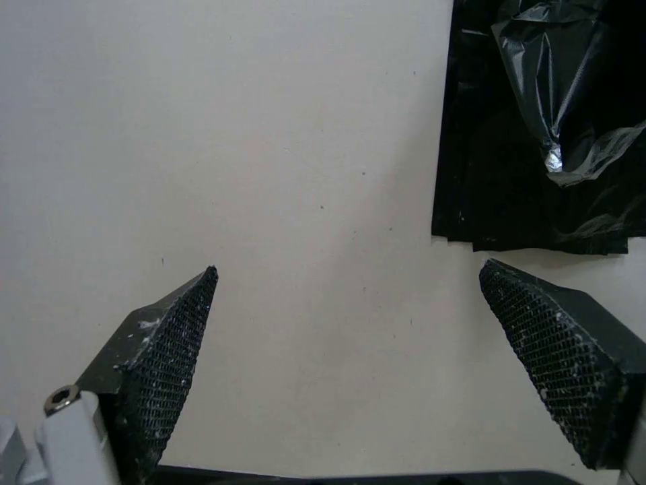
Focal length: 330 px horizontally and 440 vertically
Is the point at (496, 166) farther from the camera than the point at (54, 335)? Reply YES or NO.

NO

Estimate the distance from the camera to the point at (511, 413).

About 21.4 inches from the camera.

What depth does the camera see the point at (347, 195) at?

Approximately 19.7 inches.

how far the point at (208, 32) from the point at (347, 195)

Looks like 10.6 inches.

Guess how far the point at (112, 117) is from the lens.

Maybe 19.9 inches.

